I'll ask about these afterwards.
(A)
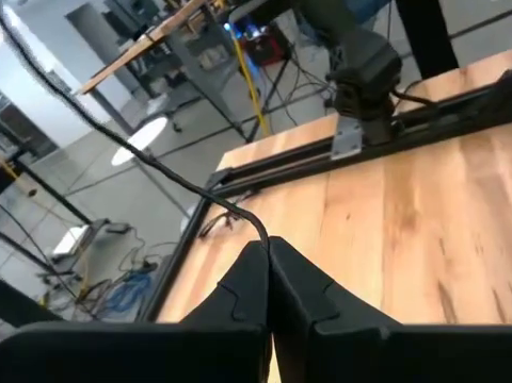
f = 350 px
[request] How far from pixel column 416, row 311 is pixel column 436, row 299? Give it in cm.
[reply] The distance from pixel column 436, row 299 to pixel column 416, row 311 is 2.3 cm.
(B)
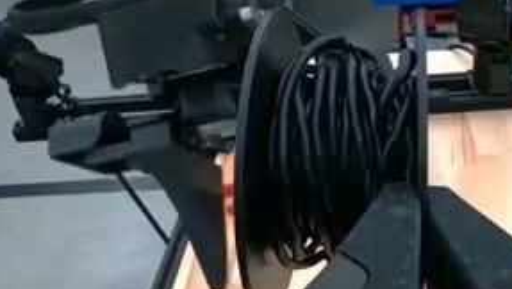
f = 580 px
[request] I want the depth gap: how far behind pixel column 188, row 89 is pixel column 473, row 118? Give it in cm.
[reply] The distance from the camera to pixel column 473, row 118 minus the distance to pixel column 188, row 89 comes out to 41.6 cm.
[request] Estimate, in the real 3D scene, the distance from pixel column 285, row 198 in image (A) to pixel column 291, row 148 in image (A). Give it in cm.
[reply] Pixel column 285, row 198 in image (A) and pixel column 291, row 148 in image (A) sit about 14.1 cm from each other.
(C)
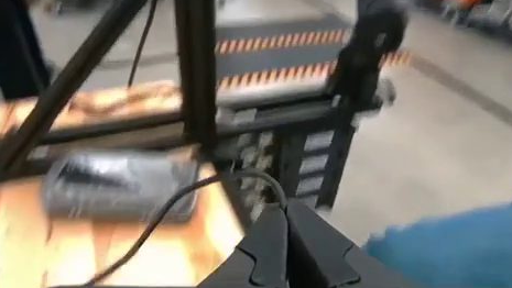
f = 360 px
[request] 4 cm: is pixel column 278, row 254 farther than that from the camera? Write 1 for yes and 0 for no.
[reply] 1
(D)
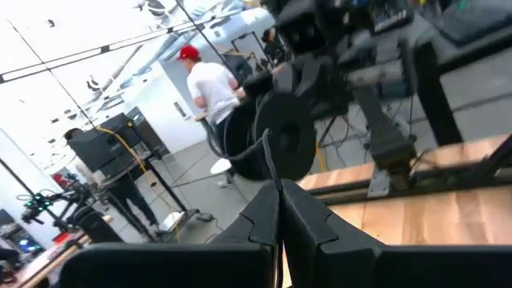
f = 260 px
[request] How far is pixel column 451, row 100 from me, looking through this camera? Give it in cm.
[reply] Measured from the camera, pixel column 451, row 100 is 231.7 cm away.
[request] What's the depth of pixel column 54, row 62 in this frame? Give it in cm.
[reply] The distance from the camera to pixel column 54, row 62 is 349.2 cm.
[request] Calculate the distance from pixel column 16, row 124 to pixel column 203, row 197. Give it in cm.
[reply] Pixel column 16, row 124 and pixel column 203, row 197 are 294.5 cm apart.
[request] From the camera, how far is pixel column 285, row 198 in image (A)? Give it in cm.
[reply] From the lens, pixel column 285, row 198 in image (A) is about 60.2 cm away.
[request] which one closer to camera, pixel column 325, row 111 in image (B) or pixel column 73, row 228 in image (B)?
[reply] Between pixel column 325, row 111 in image (B) and pixel column 73, row 228 in image (B), the one closer to the camera is pixel column 325, row 111 in image (B).
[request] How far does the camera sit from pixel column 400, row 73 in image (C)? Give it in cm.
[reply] The z-distance from the camera to pixel column 400, row 73 in image (C) is 259.9 cm.
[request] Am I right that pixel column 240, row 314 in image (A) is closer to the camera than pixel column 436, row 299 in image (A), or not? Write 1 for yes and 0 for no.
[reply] 1
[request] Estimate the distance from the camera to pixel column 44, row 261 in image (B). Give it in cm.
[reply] Pixel column 44, row 261 in image (B) is at a depth of 180.5 cm.
